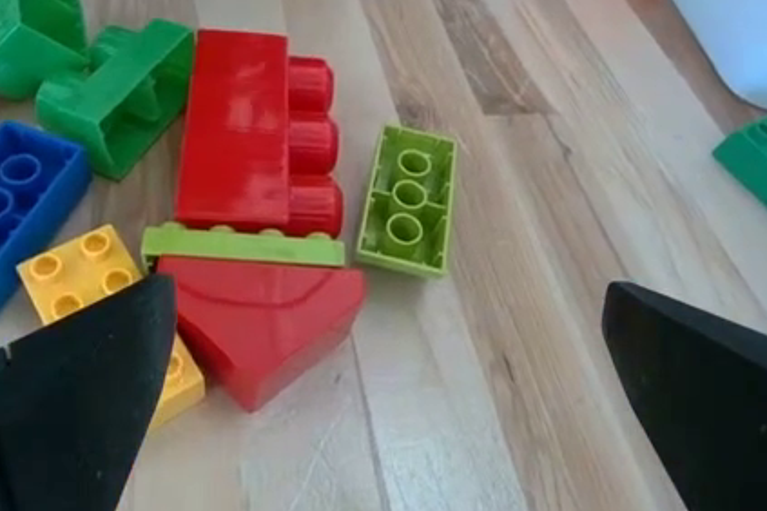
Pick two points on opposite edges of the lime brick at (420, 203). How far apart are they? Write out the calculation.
Physical span ≈ 3.2 cm
Edge pixels: (366, 193), (452, 209)
Apparent span = √((452 - 366)² + (209 - 193)²) = 87 px
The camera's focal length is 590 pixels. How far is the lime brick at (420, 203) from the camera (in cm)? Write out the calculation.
Distance = focal length · physical span / apparent span = 590 · 3.2 / 87 = 21.7 cm
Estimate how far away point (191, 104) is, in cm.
22.1
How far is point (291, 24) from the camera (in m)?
0.306
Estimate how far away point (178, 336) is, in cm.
18.1
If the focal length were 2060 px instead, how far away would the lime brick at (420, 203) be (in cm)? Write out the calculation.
Distance = focal length · physical span / apparent span = 2060 · 3.2 / 87 = 75.8 cm
